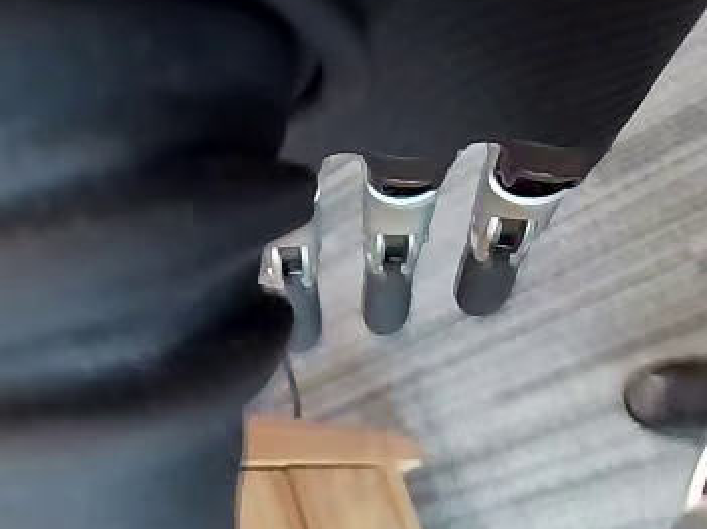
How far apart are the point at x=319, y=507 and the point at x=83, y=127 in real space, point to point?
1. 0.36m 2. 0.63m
1
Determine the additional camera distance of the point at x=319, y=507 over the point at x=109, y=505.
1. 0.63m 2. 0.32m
2
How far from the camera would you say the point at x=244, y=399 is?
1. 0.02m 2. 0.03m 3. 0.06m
3
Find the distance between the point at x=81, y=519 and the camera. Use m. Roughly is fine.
0.05m.
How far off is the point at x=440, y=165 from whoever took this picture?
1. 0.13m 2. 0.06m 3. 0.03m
1
